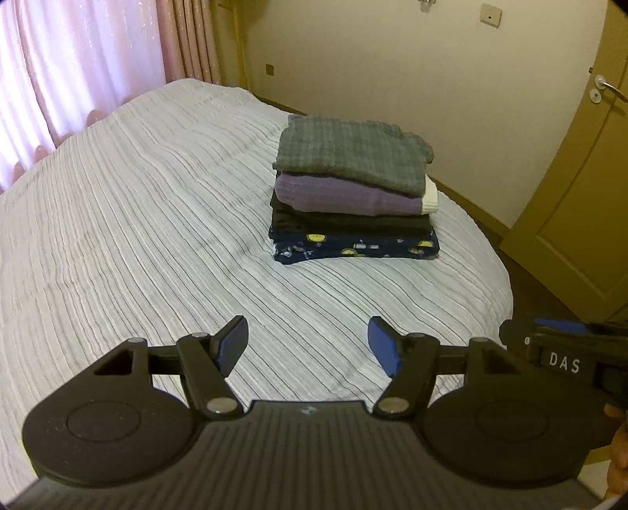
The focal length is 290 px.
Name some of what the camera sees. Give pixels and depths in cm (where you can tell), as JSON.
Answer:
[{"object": "grey checked garment", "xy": [349, 153], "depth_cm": 48.3}, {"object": "olive door", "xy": [580, 195]}, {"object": "bed", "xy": [137, 235], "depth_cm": 57.5}]

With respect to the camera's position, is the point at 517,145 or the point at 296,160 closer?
the point at 296,160

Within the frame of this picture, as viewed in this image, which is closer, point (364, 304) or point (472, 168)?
point (364, 304)

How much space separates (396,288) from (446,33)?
1209 millimetres

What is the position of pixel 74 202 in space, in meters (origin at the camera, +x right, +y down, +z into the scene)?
(-0.710, -0.171, 0.639)

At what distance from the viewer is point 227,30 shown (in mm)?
1439

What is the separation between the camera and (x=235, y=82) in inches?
69.43

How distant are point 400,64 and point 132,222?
1.371 metres

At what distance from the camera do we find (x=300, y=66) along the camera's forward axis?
5.079 ft

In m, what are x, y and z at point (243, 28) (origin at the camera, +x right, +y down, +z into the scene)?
(-0.483, -1.627, 1.521)

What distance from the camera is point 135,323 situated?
0.461 meters

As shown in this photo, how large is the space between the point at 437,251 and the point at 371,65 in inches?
48.87

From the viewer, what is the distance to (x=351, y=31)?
1177 mm

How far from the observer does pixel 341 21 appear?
1159 millimetres

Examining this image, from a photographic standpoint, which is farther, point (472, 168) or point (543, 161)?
point (472, 168)

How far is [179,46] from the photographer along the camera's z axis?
1.261 m

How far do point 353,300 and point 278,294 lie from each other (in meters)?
0.132

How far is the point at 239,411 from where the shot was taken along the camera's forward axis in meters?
0.061
